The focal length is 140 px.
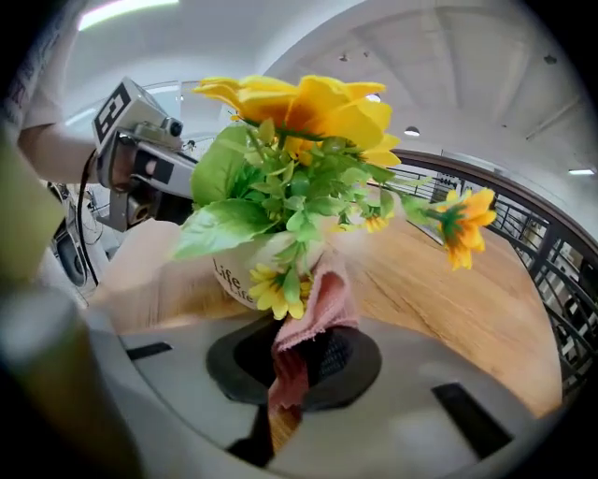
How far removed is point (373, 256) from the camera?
0.643 ft

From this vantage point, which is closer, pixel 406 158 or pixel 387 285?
pixel 387 285

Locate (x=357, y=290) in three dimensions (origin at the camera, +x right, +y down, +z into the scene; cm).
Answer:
(6.4, 6.0, 14.4)

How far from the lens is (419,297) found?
4.93 inches

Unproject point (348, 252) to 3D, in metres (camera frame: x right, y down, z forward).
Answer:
(0.076, 0.025, 0.210)

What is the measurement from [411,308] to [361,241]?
0.136 meters

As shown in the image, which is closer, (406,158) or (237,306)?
(237,306)

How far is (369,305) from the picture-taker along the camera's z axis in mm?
127

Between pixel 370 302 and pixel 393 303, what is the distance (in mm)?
27

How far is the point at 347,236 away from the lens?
9.97 inches

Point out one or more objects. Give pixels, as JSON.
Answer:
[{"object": "pink cloth", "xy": [318, 299]}, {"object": "white pot", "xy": [234, 276]}]

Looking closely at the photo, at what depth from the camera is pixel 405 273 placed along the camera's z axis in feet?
0.527

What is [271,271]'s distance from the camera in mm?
98

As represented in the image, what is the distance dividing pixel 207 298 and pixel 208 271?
0.047 m

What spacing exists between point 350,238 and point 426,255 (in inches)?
5.38

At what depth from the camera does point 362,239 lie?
23.9 cm

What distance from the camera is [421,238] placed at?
241 mm
